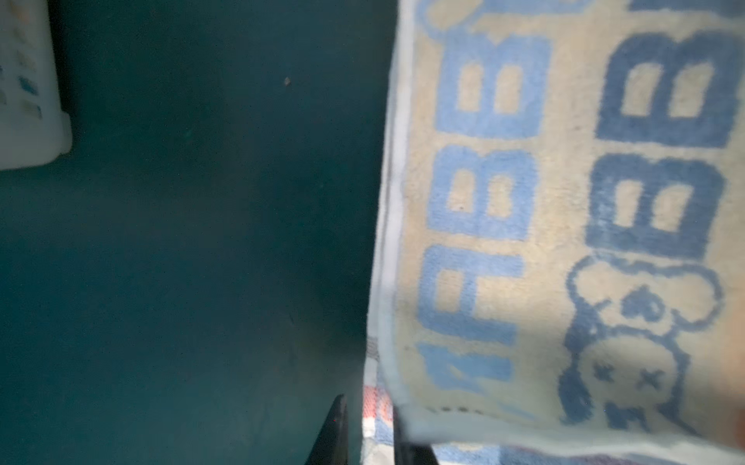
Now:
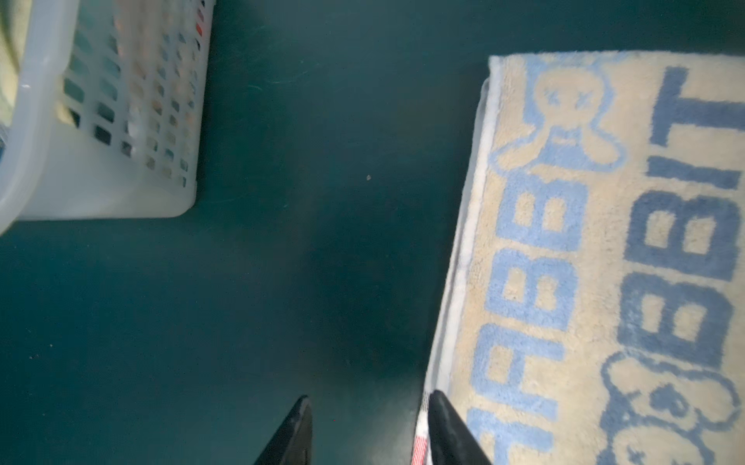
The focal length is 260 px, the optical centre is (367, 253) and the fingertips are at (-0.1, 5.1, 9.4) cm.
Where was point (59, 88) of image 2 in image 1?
out of view
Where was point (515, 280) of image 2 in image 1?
[461, 185]
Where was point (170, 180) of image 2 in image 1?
[9, 110]
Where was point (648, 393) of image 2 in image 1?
[619, 299]
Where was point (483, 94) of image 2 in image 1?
out of view
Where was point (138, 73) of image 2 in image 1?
out of view
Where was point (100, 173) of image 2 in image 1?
out of view
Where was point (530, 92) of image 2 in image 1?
out of view
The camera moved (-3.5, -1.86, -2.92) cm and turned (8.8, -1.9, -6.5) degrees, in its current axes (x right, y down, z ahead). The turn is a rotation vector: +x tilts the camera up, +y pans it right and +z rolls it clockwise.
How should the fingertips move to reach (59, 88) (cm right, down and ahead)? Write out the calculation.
Same point in image 1: out of view, so can't triangulate
Depth by eye ≈ 10.1 cm
Right of the camera ≈ -11.9 cm
Down from the camera ≈ -6.0 cm
Offset = (right, down, depth) − fingertips = (-11.9, -6.0, 10.1) − (-0.1, 5.1, 9.4) = (-11.8, -11.1, 0.7) cm
Would closing now pinch that exact spot? no
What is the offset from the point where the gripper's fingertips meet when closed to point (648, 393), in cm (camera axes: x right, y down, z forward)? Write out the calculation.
Same point in image 1: (619, 299)
Lens distortion: small, but non-square pixels can throw off triangulation
Depth by eye ≈ 12.8 cm
Right of the camera ≈ 13.9 cm
Down from the camera ≈ 6.4 cm
Offset = (right, down, depth) − fingertips = (13.9, 6.4, 12.8) − (-0.1, 5.1, 9.4) = (14.0, 1.3, 3.4) cm
Would closing now pinch that exact spot? no
